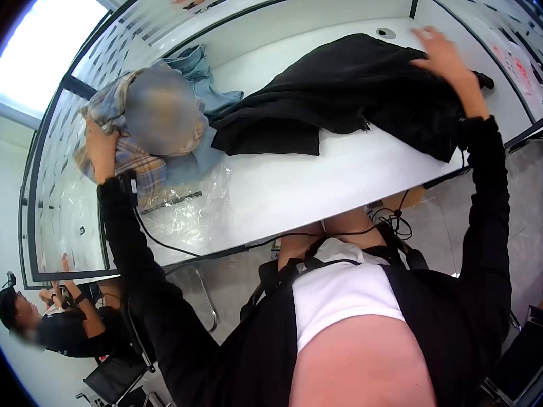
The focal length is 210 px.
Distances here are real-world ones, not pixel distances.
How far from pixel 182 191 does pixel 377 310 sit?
0.444 m

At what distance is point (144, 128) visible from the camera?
0.333 m

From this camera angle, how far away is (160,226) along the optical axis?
46.8 centimetres

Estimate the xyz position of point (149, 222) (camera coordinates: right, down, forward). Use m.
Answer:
(-0.311, 0.048, 0.467)

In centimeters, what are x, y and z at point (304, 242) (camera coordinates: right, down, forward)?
(9.3, 10.9, 57.8)

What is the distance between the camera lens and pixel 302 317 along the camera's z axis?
0.677ft

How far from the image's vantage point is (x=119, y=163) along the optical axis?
32.3 centimetres

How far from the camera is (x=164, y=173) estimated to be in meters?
0.407

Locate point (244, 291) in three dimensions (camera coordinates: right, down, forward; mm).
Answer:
(-154, 481, 1072)

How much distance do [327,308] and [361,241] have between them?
0.357m

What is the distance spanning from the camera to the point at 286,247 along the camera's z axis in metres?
0.597

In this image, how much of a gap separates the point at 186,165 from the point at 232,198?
12.6cm

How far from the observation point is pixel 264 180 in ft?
1.339

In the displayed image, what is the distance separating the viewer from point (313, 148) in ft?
1.236

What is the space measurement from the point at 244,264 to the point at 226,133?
3.485ft

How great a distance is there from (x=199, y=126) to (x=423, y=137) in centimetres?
42.2

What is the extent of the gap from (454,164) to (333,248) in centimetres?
33.9

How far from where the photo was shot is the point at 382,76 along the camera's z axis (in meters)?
0.296
